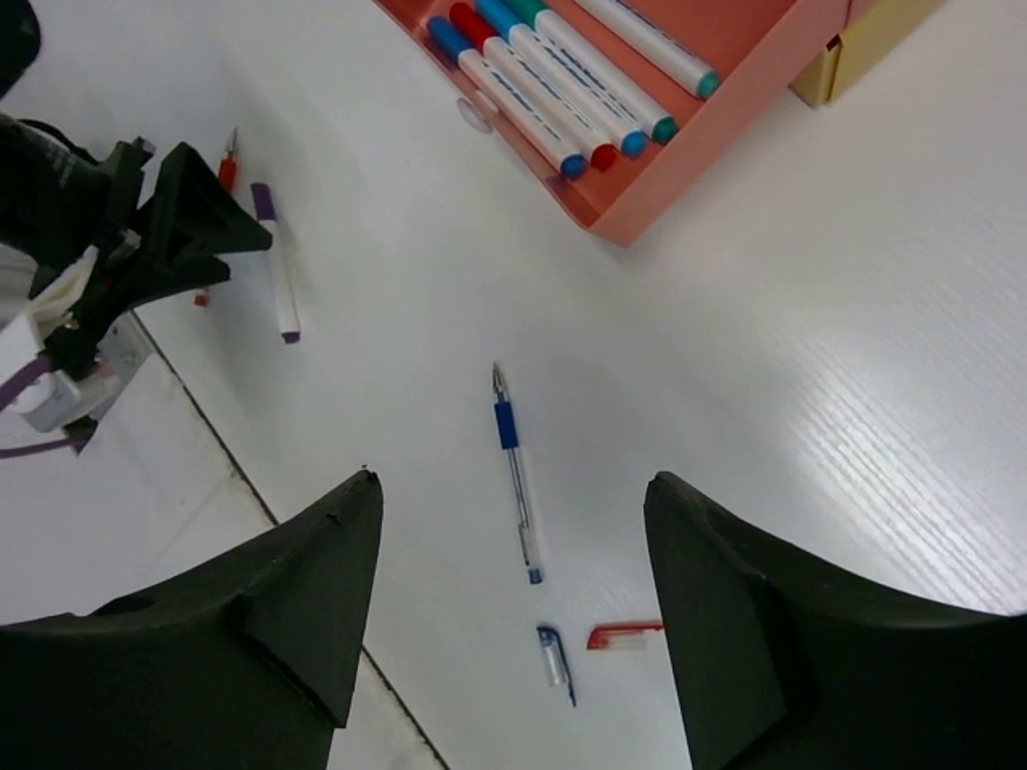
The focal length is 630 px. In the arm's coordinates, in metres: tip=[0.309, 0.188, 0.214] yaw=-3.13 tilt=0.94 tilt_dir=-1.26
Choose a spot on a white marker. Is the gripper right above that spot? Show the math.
White marker: pixel (554, 148)
Spot straight below the gripper: (666, 441)
Gap right in the picture ≈ -0.038 m
Gap up in the picture ≈ 0.143 m
Picture right, in the arm's axes = (cos(yaw), sin(yaw)) = (cos(-3.13), sin(-3.13)) = (-1.000, -0.012)
Picture up, in the arm's axes = (-sin(yaw), cos(yaw)) = (0.012, -1.000)
Move = gap right × picture right + gap up × picture up = -0.038 × (-1.000, -0.012) + 0.143 × (0.012, -1.000) = (0.040, -0.143) m
Target = tip + move = (0.309, 0.188) + (0.040, -0.143) = (0.349, 0.045) m
Distance to move = √(0.040² + (-0.143)²) = 0.148 m
Lined up (within 0.02 m)? 0.148 ≥ 0.02, so no
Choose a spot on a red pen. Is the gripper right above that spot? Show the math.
Red pen: pixel (230, 161)
Spot straight below the gripper: (666, 441)
Gap right in the picture ≈ -0.322 m
Gap up in the picture ≈ 0.209 m
Picture right, in the arm's axes = (cos(yaw), sin(yaw)) = (cos(-3.13), sin(-3.13)) = (-1.000, -0.012)
Picture up, in the arm's axes = (-sin(yaw), cos(yaw)) = (0.012, -1.000)
Move = gap right × picture right + gap up × picture up = -0.322 × (-1.000, -0.012) + 0.209 × (0.012, -1.000) = (0.325, -0.205) m
Target = tip + move = (0.309, 0.188) + (0.325, -0.205) = (0.634, -0.017) m
Distance to move = √(0.325² + (-0.205)²) = 0.384 m
Lined up (within 0.02 m)? 0.384 ≥ 0.02, so no
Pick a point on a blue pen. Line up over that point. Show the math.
Blue pen: pixel (504, 409)
Spot straight below the gripper: (666, 441)
Gap right in the picture ≈ -0.099 m
Gap up in the picture ≈ 0.018 m
Picture right, in the arm's axes = (cos(yaw), sin(yaw)) = (cos(-3.13), sin(-3.13)) = (-1.000, -0.012)
Picture up, in the arm's axes = (-sin(yaw), cos(yaw)) = (0.012, -1.000)
Move = gap right × picture right + gap up × picture up = -0.099 × (-1.000, -0.012) + 0.018 × (0.012, -1.000) = (0.099, -0.017) m
Target = tip + move = (0.309, 0.188) + (0.099, -0.017) = (0.408, 0.171) m
Distance to move = √(0.099² + (-0.017)²) = 0.100 m
Lined up to begin with (within 0.02 m)? 0.100 ≥ 0.02, so no
